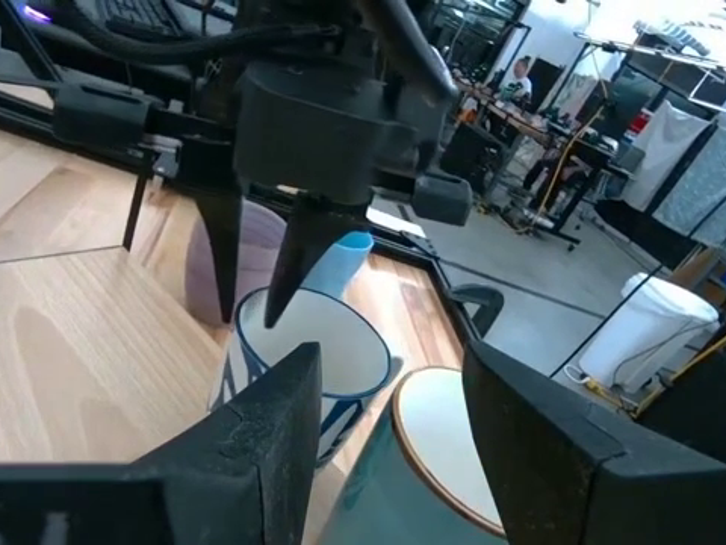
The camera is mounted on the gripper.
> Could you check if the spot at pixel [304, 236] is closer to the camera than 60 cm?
Yes
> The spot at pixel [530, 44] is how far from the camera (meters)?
5.100 m
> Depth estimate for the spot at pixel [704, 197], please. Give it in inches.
185.5 in
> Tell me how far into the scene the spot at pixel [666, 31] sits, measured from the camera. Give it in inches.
189.6 in
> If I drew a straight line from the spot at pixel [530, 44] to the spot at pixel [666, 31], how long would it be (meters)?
1.261 m
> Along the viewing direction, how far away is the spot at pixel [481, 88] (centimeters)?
507.7 cm
